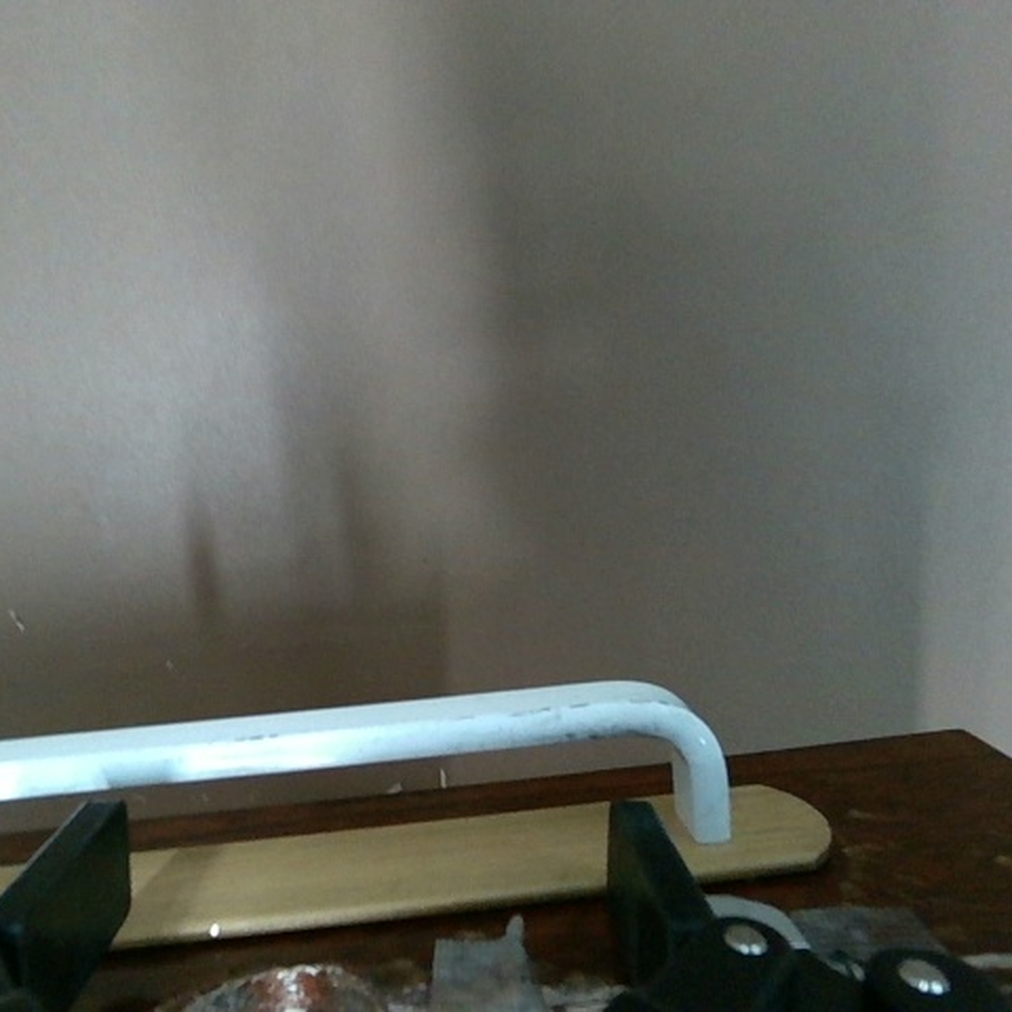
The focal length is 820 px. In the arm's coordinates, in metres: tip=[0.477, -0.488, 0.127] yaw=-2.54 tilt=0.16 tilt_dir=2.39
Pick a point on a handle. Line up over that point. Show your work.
Handle: at (289, 738)
Where the gripper would land: (370, 823)
Gap right in the picture ≈ -0.014 m
Gap up in the picture ≈ 0.024 m
Picture right, in the arm's axes = (cos(yaw), sin(yaw)) = (cos(-2.54), sin(-2.54)) = (-0.824, -0.566)
Picture up, in the arm's axes = (-sin(yaw), cos(yaw)) = (0.566, -0.824)
Move = gap right × picture right + gap up × picture up = -0.014 × (-0.824, -0.566) + 0.024 × (0.566, -0.824) = (0.025, -0.012) m
Target = tip + move = (0.477, -0.488) + (0.025, -0.012) = (0.502, -0.500) m
Distance to move = √(0.025² + (-0.012)²) = 0.028 m
Lined up before moving (within 0.02 m)? 0.028 ≥ 0.02, so no
